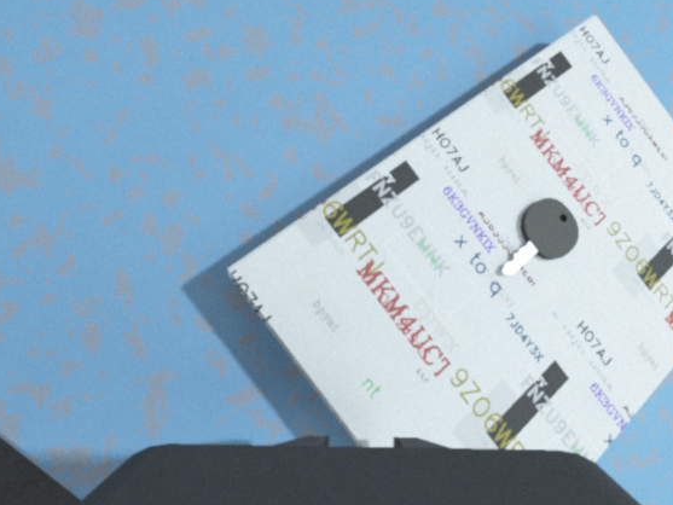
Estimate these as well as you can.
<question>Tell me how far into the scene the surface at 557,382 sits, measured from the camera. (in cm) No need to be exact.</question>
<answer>18 cm from the camera.</answer>
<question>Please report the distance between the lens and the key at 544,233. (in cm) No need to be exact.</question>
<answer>It's 19 cm away.</answer>
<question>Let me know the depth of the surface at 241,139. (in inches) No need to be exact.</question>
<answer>Roughly 8 in from the viewpoint.</answer>
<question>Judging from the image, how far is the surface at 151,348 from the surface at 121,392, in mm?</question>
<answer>19 mm or so.</answer>
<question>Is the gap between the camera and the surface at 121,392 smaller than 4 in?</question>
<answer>no</answer>
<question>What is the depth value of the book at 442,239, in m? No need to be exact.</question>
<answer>Looks like 0.18 m.</answer>
